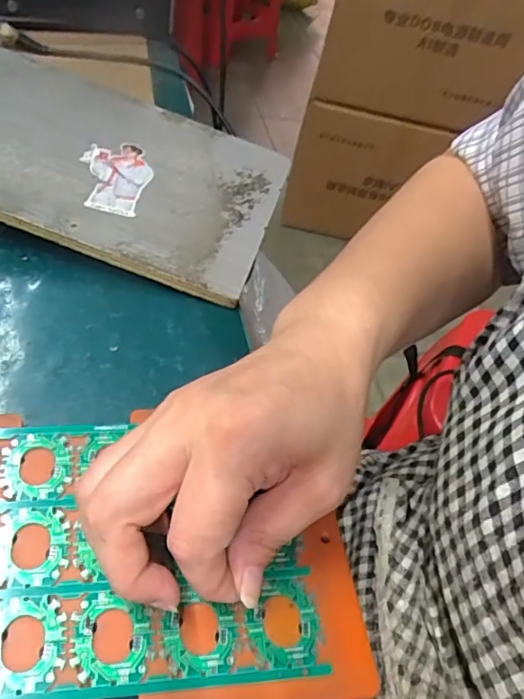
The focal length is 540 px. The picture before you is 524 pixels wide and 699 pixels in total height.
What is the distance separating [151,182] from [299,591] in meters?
0.301

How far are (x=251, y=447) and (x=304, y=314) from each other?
0.093m

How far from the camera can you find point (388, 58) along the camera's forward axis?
1447mm

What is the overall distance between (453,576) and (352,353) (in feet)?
0.334

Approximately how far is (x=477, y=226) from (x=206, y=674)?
28.1 cm

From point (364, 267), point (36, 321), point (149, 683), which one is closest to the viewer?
point (149, 683)

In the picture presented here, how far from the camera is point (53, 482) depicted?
0.762 feet

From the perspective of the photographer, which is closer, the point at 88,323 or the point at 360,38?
the point at 88,323

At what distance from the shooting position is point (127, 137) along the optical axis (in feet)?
1.410

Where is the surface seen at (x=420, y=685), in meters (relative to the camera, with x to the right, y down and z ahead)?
(0.072, 0.154, 0.238)

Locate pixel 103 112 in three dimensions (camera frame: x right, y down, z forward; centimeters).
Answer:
(-12.9, -18.6, 44.5)

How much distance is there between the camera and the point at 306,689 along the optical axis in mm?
196

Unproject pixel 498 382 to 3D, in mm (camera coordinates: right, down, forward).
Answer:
(101, 16, 248)

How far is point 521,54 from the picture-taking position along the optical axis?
1454mm

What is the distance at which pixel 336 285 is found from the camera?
0.859 feet

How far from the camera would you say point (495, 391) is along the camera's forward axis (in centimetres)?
24.9

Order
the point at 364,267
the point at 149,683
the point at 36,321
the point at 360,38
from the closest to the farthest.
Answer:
the point at 149,683, the point at 364,267, the point at 36,321, the point at 360,38

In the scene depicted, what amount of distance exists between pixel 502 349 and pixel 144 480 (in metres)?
0.164

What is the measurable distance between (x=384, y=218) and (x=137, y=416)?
18.2 cm

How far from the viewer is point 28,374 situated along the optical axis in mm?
289

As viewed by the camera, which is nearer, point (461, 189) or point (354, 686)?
point (354, 686)

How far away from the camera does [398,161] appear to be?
63.48 inches
